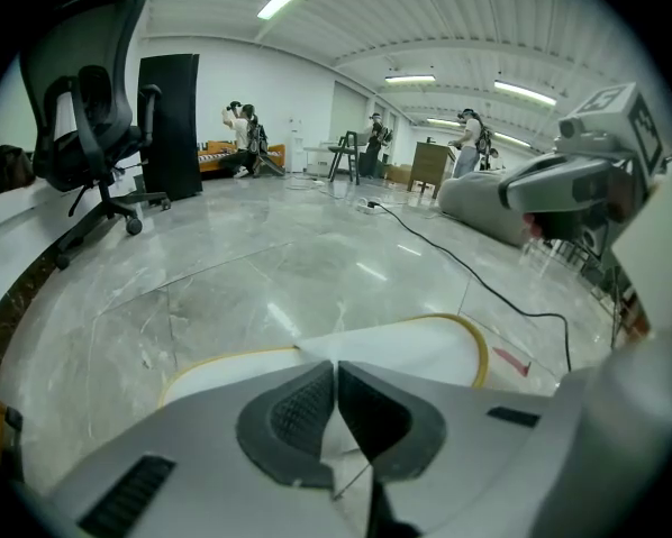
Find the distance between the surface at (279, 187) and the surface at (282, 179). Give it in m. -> 0.82 meters
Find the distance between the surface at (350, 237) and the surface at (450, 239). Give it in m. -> 0.47 meters
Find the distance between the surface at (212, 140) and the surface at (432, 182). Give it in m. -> 3.71 meters
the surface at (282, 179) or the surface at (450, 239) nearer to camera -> the surface at (450, 239)
